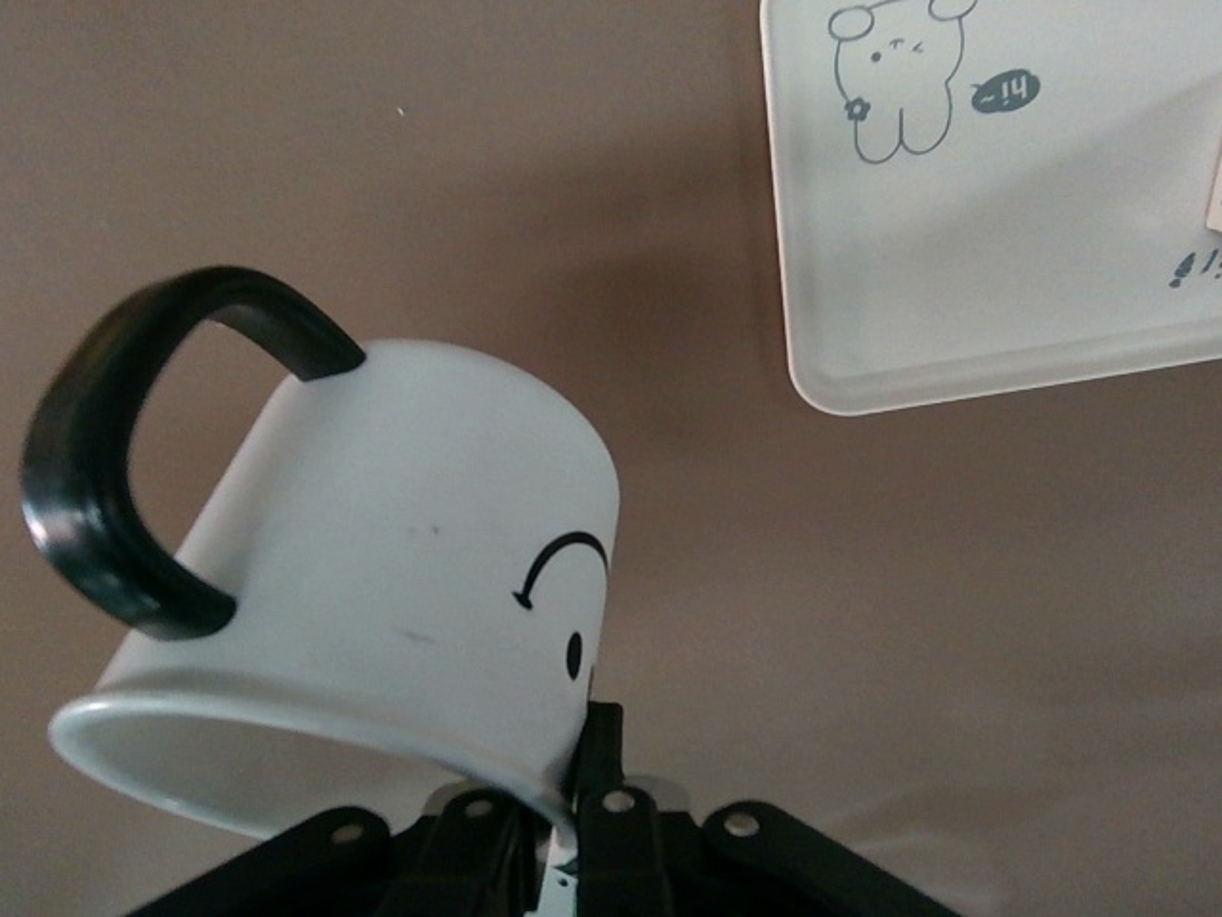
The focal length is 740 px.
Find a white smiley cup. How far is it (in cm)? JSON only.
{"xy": [371, 621], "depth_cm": 11.0}
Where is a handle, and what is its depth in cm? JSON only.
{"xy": [83, 516], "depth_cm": 8.7}
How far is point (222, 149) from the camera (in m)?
0.329
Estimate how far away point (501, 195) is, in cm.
33.9
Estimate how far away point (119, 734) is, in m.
0.135
